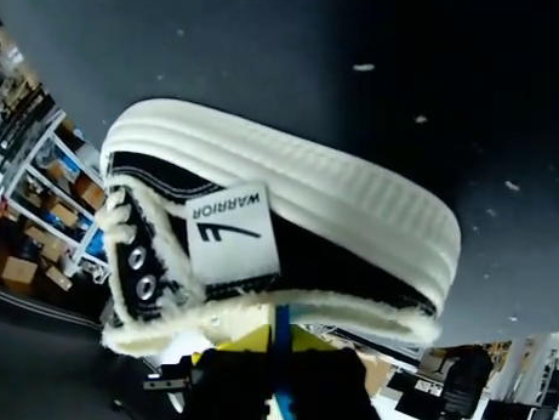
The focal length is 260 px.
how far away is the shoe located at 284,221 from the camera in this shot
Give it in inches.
3.7 inches
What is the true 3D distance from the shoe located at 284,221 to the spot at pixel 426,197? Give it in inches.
2.2 inches
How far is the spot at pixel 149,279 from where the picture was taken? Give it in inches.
3.9 inches
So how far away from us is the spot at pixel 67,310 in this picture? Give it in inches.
110.0 inches
